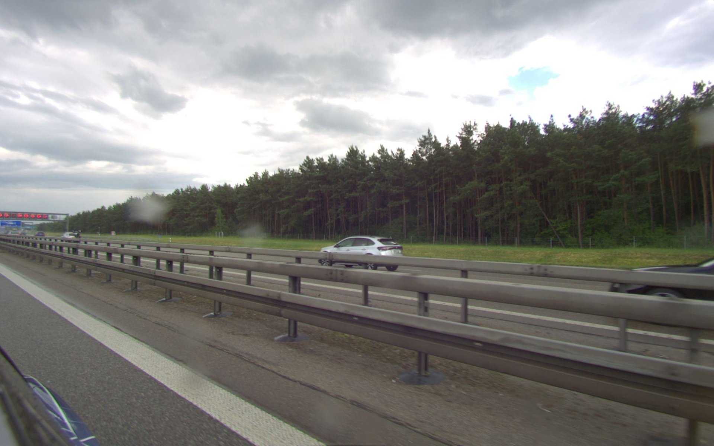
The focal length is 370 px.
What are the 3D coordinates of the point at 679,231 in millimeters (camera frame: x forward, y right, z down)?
(34667, 30681, 886)

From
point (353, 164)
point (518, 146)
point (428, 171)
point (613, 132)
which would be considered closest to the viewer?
point (613, 132)

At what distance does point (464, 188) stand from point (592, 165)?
1765 cm

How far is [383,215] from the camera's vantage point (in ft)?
181

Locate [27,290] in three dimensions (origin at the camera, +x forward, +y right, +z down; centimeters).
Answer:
(911, -796, 165)

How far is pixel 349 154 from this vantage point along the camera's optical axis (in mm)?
61323

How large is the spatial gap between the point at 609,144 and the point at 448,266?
39089 millimetres

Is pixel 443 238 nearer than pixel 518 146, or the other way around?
pixel 518 146

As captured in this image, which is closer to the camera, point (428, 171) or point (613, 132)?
point (613, 132)

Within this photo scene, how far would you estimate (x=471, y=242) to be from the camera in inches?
1964

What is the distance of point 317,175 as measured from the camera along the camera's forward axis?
208 feet

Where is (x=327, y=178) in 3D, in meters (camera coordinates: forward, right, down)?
(63.50, -4.05, -7.10)

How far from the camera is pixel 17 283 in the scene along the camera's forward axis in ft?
33.7

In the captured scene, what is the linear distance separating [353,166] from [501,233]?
967 inches

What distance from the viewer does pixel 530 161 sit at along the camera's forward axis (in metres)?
46.1

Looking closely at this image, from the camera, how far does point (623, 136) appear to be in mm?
35180

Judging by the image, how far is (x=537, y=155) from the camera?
4307 centimetres

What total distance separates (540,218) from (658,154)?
43.2 feet

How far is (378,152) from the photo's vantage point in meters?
60.2

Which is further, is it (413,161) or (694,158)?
(413,161)

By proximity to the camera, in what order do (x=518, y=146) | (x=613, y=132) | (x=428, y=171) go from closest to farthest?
(x=613, y=132) → (x=518, y=146) → (x=428, y=171)

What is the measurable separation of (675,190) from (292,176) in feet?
206

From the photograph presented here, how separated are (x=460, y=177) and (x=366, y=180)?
45.7 feet
